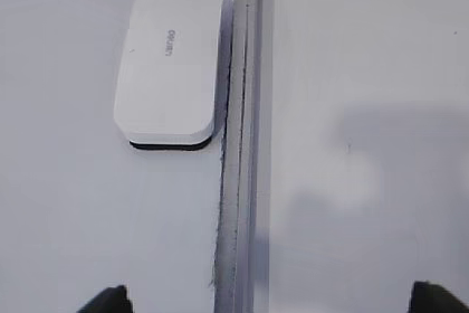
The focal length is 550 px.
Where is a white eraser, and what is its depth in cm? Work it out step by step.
Location: (164, 105)
Opposite edges: (120, 63), (217, 70)
Size in pixels = √((217 - 120)² + (70 - 63)²) = 97 px
True size ≈ 6.3 cm
Depth = focal length × true size / size in pixels = 550 × 6.3 / 97 = 35.7 cm
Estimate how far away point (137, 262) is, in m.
0.32
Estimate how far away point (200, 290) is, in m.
0.31
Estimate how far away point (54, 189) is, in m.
0.34
